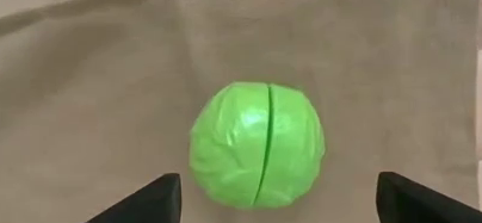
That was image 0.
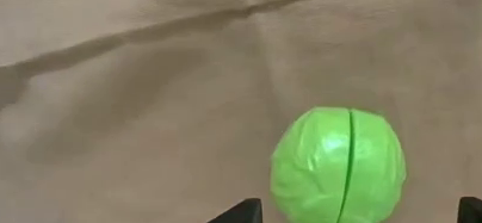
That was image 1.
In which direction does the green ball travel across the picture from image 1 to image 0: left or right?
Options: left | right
left

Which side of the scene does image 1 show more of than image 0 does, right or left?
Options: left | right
left

